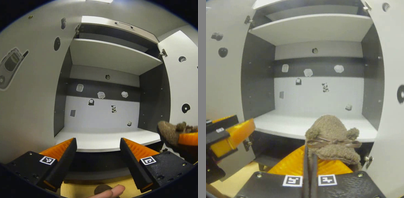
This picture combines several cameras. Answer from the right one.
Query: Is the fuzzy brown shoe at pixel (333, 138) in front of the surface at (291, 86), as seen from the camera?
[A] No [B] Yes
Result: [B]
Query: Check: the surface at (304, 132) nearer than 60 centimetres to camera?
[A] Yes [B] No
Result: [A]
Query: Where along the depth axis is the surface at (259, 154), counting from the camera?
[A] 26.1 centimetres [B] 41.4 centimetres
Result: [B]
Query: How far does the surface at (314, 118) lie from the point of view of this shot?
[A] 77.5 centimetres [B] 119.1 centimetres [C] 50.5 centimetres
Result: [C]
